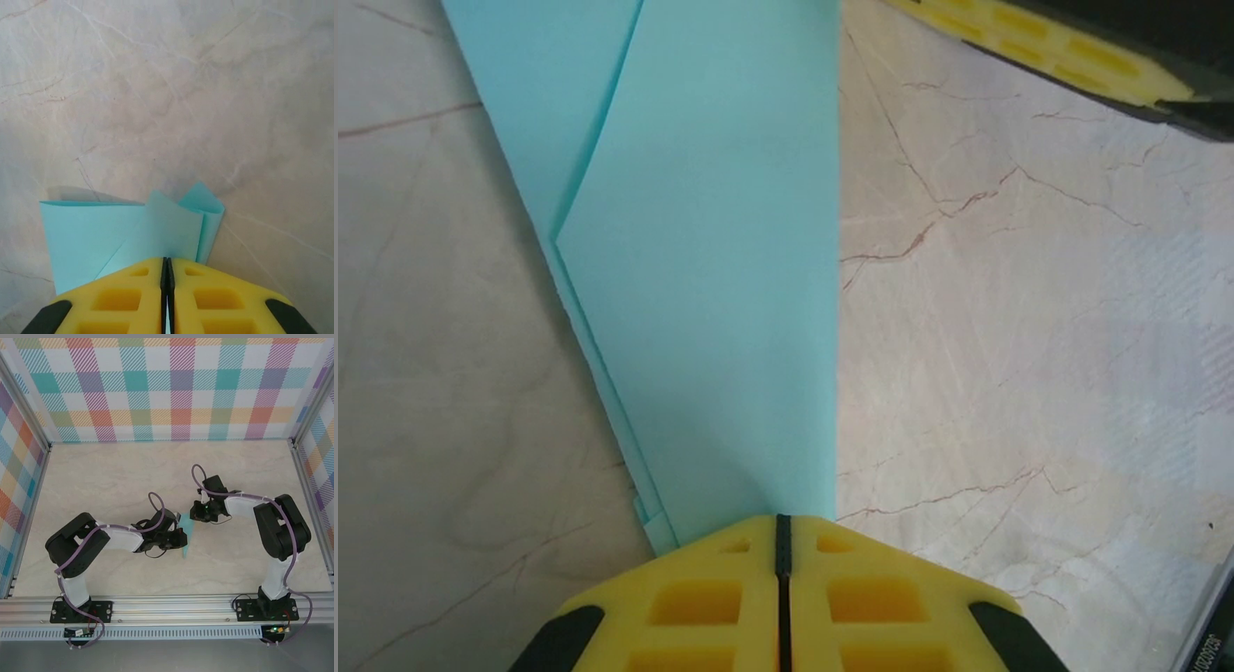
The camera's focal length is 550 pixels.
Which object, the paper plane at <716, 281> or the marbled table at <1039, 350>, has more distance to the camera?
[A] the marbled table
[B] the paper plane
Answer: A
Which has more distance from the camera: the spot at pixel <1111, 615> or the spot at pixel <1185, 477>?
[A] the spot at pixel <1185, 477>
[B] the spot at pixel <1111, 615>
Answer: A
closest to cam between the spot at pixel <994, 536> and the spot at pixel <1177, 574>?
[A] the spot at pixel <1177, 574>
[B] the spot at pixel <994, 536>
Answer: B
Which of the spot at pixel <773, 196> and the spot at pixel <890, 212> is at the greater distance from the camera?
[A] the spot at pixel <890, 212>
[B] the spot at pixel <773, 196>
Answer: A
Depth estimate for the spot at pixel <576, 442>, please.
[A] 73 mm
[B] 141 mm
Answer: A
how far between the marbled table at <1039, 350> and the paper plane at <716, 281>
[A] 51 mm
[B] 111 mm
Answer: B
